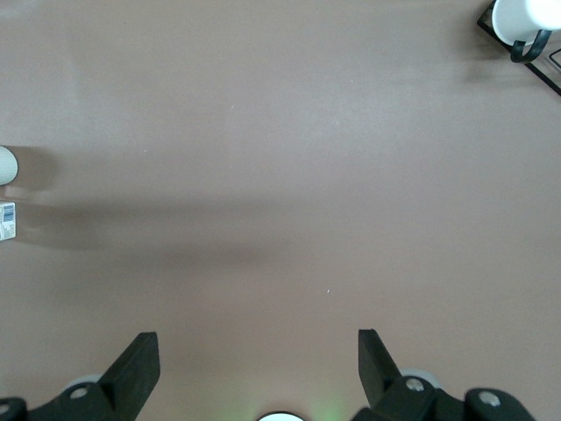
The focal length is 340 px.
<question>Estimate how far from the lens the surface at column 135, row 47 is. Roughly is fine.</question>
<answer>around 0.61 m</answer>
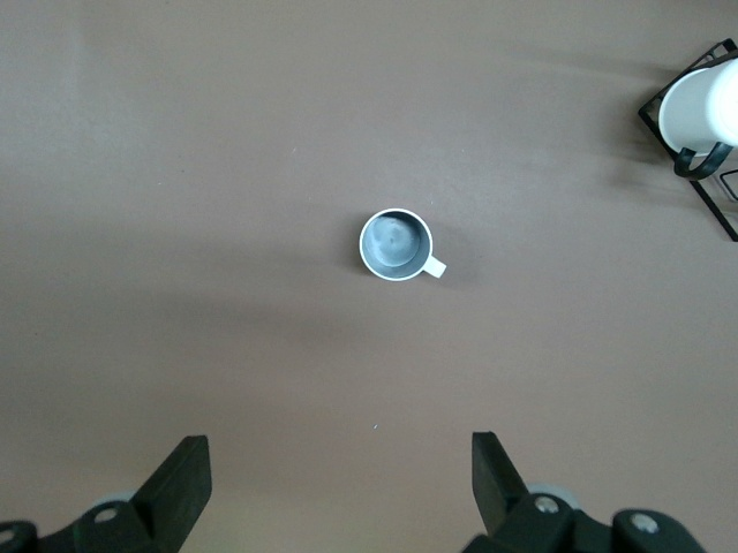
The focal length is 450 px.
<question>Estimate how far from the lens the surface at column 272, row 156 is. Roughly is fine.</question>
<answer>around 0.58 m</answer>
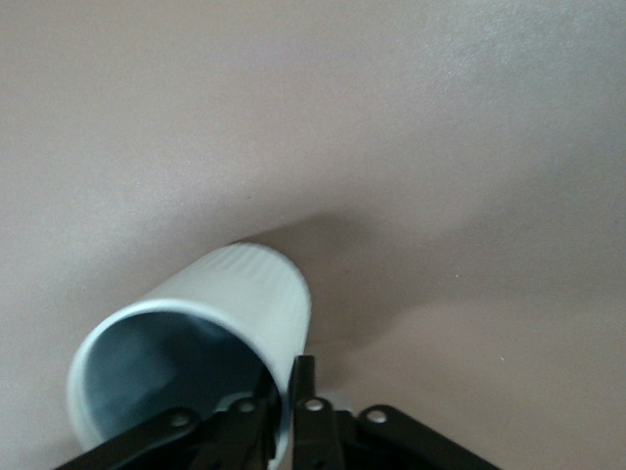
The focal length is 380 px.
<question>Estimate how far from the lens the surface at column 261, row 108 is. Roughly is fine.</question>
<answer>around 0.20 m</answer>
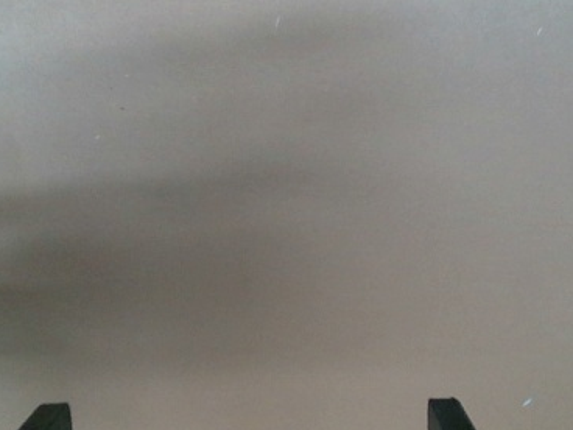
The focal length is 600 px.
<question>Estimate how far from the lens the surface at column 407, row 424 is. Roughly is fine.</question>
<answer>around 0.56 m</answer>
